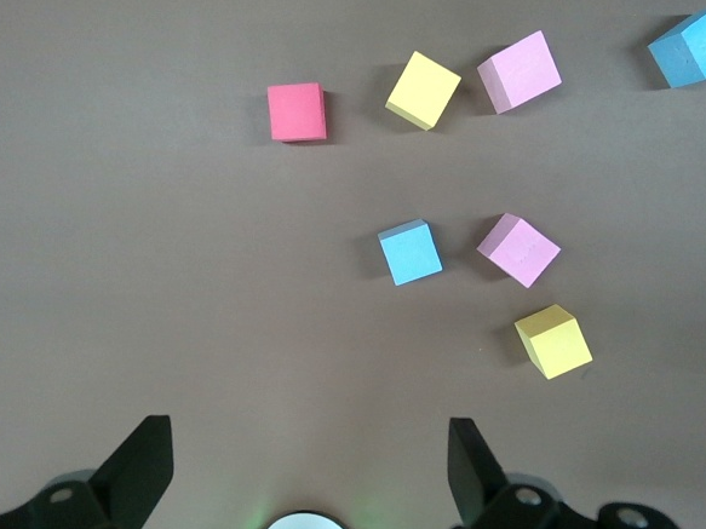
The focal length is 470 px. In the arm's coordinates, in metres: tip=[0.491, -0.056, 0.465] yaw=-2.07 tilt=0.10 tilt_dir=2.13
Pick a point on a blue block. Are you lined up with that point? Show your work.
Blue block: pixel (406, 243)
Going straight down, the gripper lands at: (348, 252)
Gap right in the picture ≈ 0.072 m
Gap up in the picture ≈ 0.019 m
Picture right, in the arm's axes = (cos(yaw), sin(yaw)) = (cos(-2.07), sin(-2.07)) = (-0.479, -0.878)
Picture up, in the arm's axes = (-sin(yaw), cos(yaw)) = (0.878, -0.479)
Move = gap right × picture right + gap up × picture up = 0.072 × (-0.479, -0.878) + 0.019 × (0.878, -0.479) = (-0.018, -0.072) m
Goal = tip + move = (0.491, -0.056) + (-0.018, -0.072) = (0.473, -0.128) m
Length of the move = √((-0.018)² + (-0.072)²) = 0.074 m
Lined up (within 0.02 m)? 0.074 ≥ 0.02, so no
